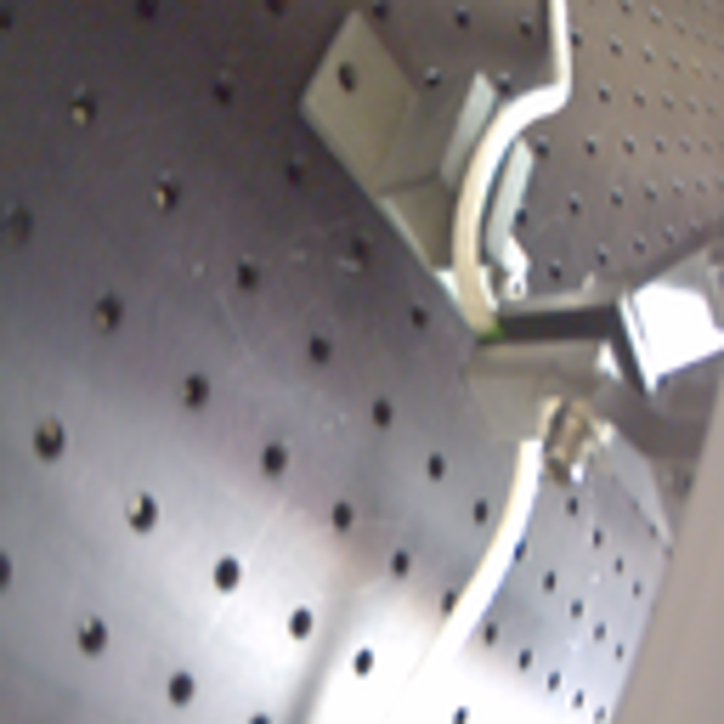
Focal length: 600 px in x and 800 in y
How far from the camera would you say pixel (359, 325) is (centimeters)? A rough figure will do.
I'd say 16 cm.

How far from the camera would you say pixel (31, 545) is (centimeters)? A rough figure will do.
I'd say 11 cm.

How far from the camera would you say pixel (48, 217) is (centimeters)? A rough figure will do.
I'd say 11 cm.

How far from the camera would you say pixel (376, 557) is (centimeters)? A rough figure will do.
I'd say 16 cm.

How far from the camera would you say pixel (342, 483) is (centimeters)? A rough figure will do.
I'd say 16 cm.

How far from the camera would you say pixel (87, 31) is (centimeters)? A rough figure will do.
I'd say 11 cm.

